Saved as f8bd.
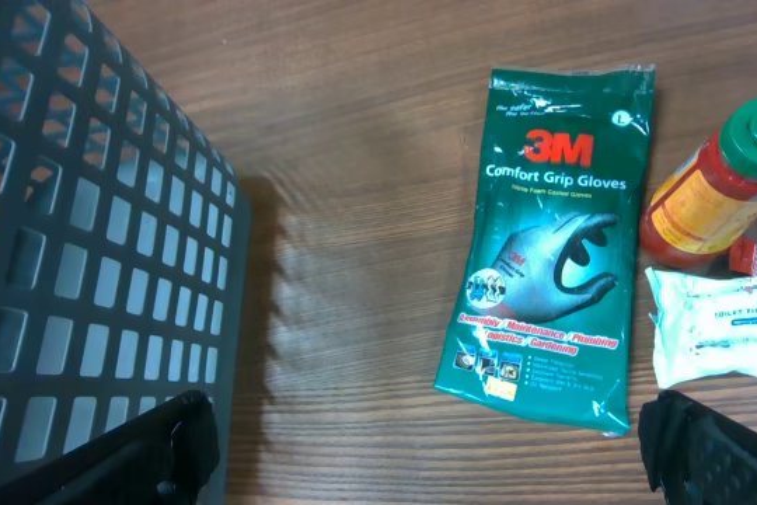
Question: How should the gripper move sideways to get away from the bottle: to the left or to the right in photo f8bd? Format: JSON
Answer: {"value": "left"}

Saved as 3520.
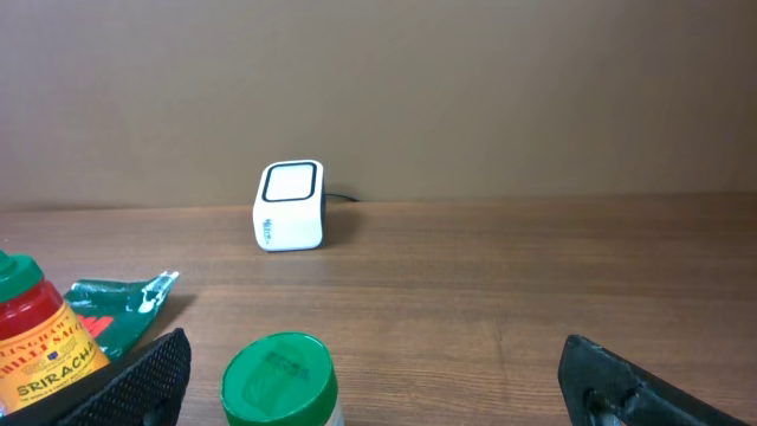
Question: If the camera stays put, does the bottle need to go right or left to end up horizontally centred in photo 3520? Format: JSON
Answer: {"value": "right"}

